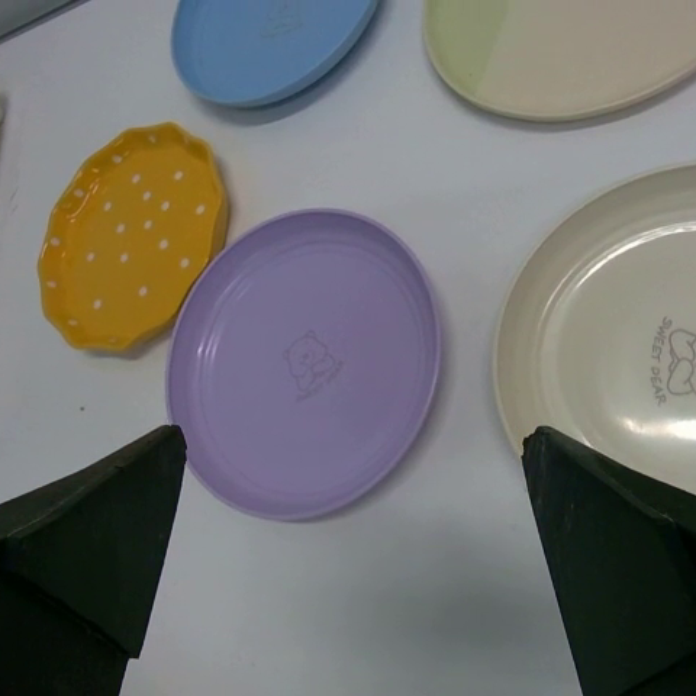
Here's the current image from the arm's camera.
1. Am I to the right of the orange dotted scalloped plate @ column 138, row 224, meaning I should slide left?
yes
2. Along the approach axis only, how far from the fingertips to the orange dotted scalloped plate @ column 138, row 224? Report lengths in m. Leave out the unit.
0.311
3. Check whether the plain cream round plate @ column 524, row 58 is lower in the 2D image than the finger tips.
no
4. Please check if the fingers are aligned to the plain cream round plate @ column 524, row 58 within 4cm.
no
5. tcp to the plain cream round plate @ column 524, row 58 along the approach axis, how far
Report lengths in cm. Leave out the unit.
29.6
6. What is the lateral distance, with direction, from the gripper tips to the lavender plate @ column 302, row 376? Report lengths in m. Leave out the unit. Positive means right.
-0.035
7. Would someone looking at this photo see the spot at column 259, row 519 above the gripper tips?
no
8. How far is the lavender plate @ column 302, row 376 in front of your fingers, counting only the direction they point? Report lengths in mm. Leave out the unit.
153
